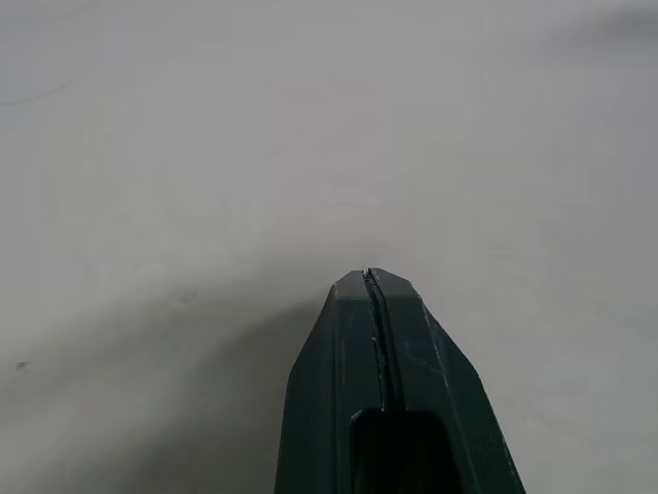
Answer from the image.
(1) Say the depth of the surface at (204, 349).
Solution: ~105 millimetres
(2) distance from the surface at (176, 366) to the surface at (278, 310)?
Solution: ~30 millimetres
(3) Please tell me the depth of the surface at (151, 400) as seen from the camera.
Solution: ~95 millimetres
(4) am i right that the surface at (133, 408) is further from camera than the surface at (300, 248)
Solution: no
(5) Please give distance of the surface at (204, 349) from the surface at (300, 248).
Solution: ~43 millimetres
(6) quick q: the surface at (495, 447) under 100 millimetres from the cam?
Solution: yes
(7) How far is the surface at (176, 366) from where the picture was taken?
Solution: ~101 millimetres
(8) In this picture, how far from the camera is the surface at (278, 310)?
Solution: ~114 millimetres
